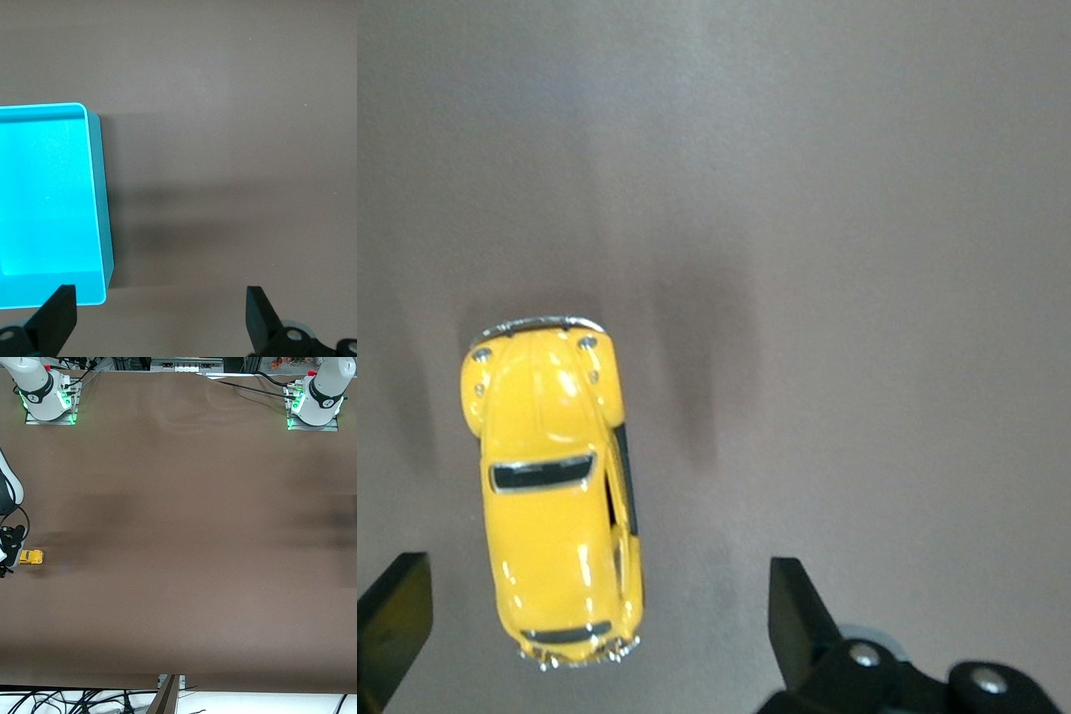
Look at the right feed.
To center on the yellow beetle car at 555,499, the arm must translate left.
